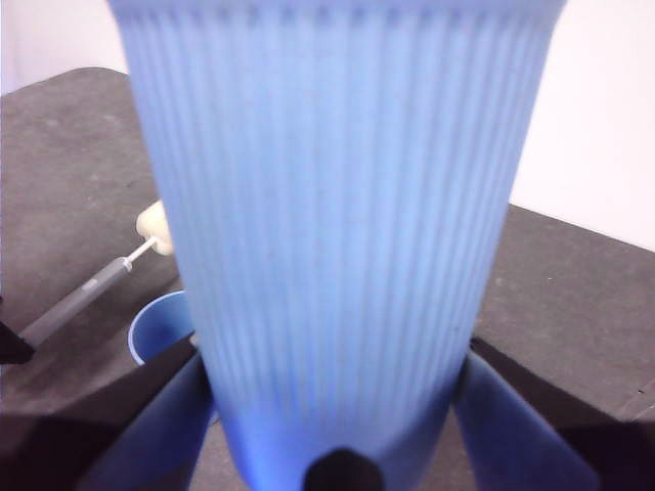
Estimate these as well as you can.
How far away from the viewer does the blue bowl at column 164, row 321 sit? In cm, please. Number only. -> 38.5
